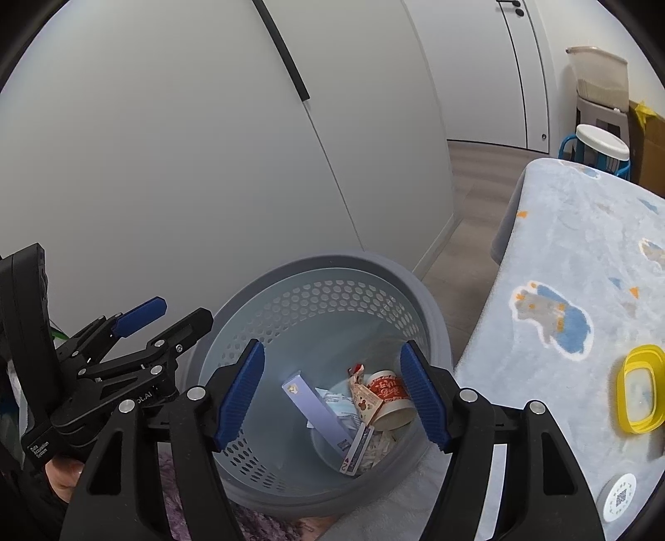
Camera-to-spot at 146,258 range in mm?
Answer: 272 mm
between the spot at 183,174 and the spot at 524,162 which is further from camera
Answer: the spot at 524,162
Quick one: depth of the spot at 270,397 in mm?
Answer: 348 mm
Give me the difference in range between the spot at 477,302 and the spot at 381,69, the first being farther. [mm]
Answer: 253 mm
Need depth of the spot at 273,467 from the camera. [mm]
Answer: 230 mm
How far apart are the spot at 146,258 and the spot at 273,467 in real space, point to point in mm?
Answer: 304 mm
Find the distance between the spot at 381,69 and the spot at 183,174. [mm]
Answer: 483 mm
